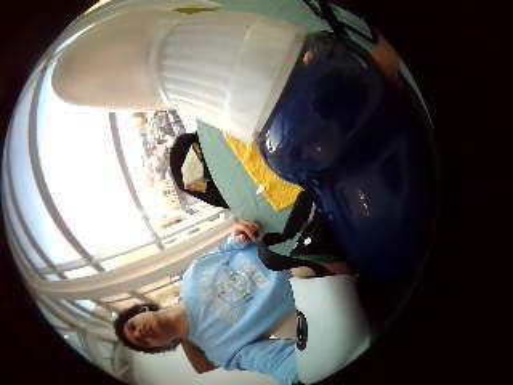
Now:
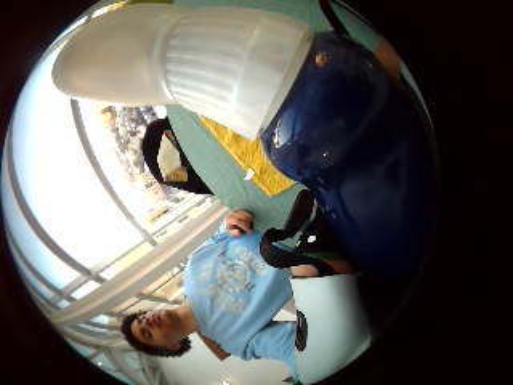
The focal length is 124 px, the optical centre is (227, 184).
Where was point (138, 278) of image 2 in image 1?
[138, 275]
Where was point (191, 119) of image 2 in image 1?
[216, 135]
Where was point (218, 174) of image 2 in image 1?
[234, 187]
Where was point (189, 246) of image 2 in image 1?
[195, 254]
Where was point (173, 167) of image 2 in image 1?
[195, 178]
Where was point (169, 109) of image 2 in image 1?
[198, 125]
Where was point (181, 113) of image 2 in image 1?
[210, 130]
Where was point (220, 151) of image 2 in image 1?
[238, 167]
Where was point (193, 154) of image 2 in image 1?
[214, 168]
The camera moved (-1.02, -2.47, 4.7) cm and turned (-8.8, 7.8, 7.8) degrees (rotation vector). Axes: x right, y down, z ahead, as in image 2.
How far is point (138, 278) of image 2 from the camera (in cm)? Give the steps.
Match in image 1: (138, 275)
Lens distortion: too large to triangulate
Estimated depth ≈ 104.2 cm
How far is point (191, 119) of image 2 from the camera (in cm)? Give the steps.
Match in image 1: (216, 135)
Lens distortion: too large to triangulate
Estimated depth ≈ 31.8 cm
